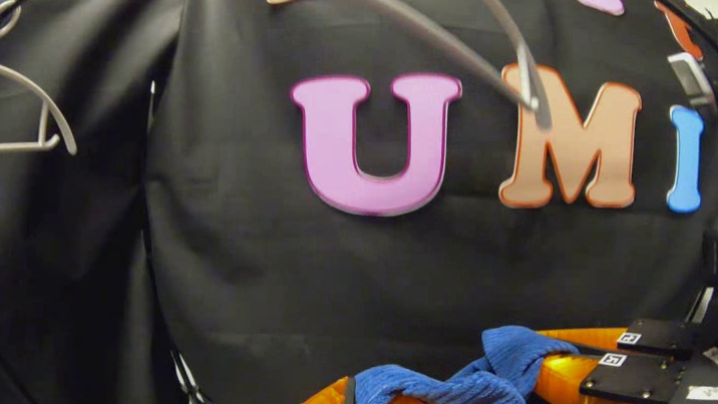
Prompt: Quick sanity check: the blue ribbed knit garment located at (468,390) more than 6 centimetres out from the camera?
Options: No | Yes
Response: Yes

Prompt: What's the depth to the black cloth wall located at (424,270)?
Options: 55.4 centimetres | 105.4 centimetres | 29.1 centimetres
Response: 55.4 centimetres

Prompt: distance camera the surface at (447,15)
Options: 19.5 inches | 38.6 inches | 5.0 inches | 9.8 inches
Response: 19.5 inches

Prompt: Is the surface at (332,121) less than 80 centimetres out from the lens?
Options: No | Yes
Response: Yes

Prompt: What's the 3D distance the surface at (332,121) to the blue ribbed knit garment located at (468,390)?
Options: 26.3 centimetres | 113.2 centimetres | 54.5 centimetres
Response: 54.5 centimetres

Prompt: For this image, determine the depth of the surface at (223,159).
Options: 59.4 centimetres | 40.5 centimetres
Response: 59.4 centimetres

